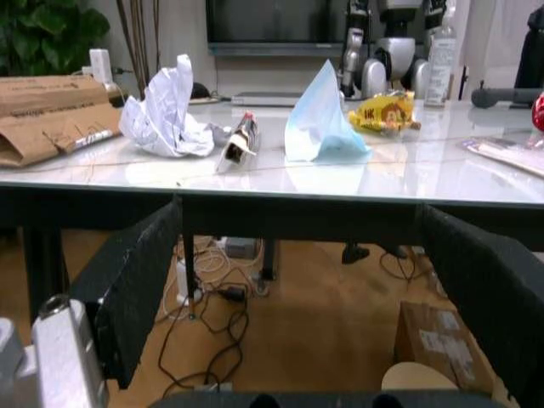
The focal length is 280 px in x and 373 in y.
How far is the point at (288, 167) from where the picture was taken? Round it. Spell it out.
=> One foot
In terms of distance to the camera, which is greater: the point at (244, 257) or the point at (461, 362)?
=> The point at (244, 257)
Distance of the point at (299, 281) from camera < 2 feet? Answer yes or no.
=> No
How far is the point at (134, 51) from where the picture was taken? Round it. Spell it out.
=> Eight feet
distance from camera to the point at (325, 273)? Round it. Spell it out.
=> Five feet
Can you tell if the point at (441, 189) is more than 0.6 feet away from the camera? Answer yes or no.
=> Yes
